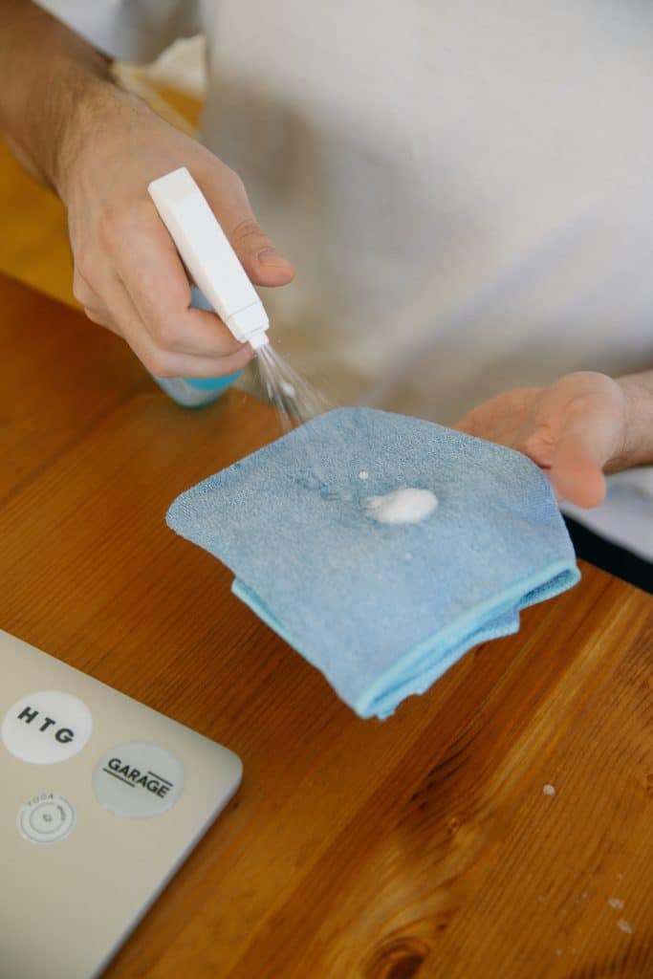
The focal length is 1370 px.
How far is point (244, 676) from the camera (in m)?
0.792
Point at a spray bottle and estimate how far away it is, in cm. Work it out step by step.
Position in the image: (206, 278)
Endpoints: (183, 166), (228, 385)
Span in pixels = sqrt((228 - 183)^2 + (385 - 166)^2) = 224 px
Actual span ≈ 12.6 cm
Depth = focal length * actual span / span in pixels = 1370 * 12.6 / 224 = 77.1 cm
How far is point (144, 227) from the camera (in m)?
0.800
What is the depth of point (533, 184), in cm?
99.3
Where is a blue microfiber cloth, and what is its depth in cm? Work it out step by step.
Position in the image: (373, 564)
Endpoints: (167, 520), (576, 567)
Span in pixels = sqrt((576 - 167)^2 + (567 - 520)^2) = 412 px
Actual span ≈ 21.7 cm
Depth = focal length * actual span / span in pixels = 1370 * 21.7 / 412 = 72.2 cm
